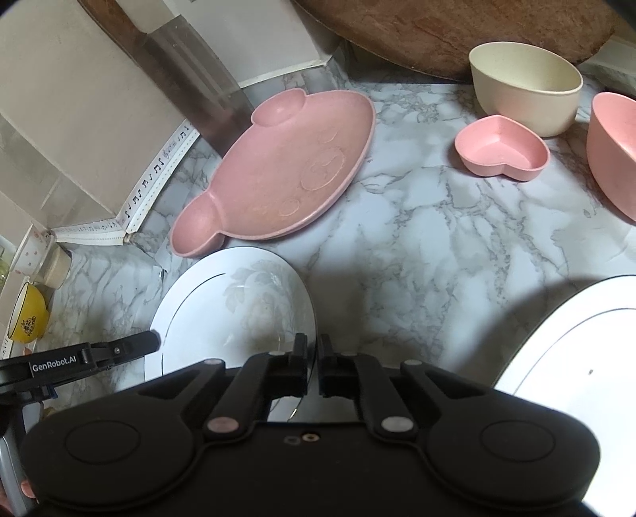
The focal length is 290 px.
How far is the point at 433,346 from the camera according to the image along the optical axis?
158mm

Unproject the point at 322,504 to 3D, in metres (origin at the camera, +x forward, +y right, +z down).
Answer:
(0.036, 0.002, 0.037)

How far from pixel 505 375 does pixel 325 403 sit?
0.096 meters

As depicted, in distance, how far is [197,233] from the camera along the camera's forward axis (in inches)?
10.67

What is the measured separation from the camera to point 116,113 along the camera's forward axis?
225 mm

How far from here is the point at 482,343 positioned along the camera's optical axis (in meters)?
0.146

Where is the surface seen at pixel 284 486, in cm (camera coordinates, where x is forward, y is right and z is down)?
(4.0, -0.5, 3.7)

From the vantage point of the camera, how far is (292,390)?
0.095 metres

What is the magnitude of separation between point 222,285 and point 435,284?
5.88 inches

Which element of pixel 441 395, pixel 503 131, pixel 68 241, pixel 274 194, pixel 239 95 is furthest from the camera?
pixel 68 241

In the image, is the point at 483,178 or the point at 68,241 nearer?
the point at 483,178

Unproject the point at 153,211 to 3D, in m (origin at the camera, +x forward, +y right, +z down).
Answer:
(0.276, -0.167, -0.062)

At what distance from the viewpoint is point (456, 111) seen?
0.786ft

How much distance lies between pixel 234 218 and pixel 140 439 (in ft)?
0.774

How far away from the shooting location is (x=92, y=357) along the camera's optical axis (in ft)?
0.505

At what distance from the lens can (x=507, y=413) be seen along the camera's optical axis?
5.3cm

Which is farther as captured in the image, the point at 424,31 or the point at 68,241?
the point at 68,241

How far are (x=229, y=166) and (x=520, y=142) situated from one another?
280 millimetres

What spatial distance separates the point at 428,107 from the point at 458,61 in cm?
7.3

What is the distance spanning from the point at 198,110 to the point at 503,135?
1.061 ft

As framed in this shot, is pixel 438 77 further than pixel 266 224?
Yes

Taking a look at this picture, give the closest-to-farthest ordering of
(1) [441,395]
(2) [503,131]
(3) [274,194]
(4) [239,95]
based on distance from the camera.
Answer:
1. (1) [441,395]
2. (2) [503,131]
3. (3) [274,194]
4. (4) [239,95]

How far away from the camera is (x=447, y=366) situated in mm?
149
